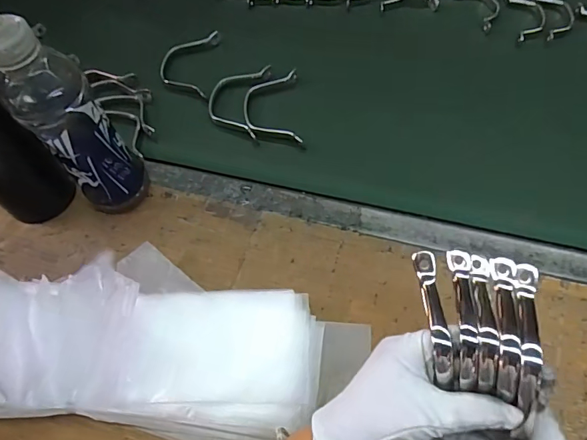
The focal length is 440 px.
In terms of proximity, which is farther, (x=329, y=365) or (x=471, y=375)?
(x=329, y=365)

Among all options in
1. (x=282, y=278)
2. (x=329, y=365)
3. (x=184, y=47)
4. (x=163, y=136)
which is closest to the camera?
(x=329, y=365)

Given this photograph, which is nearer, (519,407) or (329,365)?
(519,407)

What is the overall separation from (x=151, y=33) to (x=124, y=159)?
298 millimetres

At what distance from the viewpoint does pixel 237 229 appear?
47.9 centimetres

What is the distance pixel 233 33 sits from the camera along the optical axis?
65.2cm

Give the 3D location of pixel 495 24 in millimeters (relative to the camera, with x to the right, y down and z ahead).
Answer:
(288, -278, 620)

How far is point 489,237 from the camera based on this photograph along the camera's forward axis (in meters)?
0.454

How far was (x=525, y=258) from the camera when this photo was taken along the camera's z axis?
439 millimetres

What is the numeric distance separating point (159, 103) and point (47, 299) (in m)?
0.296

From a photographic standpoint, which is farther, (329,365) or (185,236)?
(185,236)

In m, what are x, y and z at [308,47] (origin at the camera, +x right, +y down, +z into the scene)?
(0.022, -0.249, 0.631)

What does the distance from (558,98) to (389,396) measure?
1.501 ft

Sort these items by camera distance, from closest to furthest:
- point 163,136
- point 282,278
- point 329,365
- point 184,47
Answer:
point 329,365 < point 282,278 < point 163,136 < point 184,47

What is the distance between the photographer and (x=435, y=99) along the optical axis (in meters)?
0.553

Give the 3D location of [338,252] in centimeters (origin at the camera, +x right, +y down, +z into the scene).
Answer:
(4.7, 3.4, 46.0)

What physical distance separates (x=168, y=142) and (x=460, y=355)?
415 millimetres

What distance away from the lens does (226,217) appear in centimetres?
48.8

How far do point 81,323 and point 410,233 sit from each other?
326 millimetres

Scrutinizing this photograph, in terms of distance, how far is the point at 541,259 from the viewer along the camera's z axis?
0.437m

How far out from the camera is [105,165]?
440mm

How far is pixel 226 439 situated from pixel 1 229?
34.6cm

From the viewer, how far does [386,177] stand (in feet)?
1.725
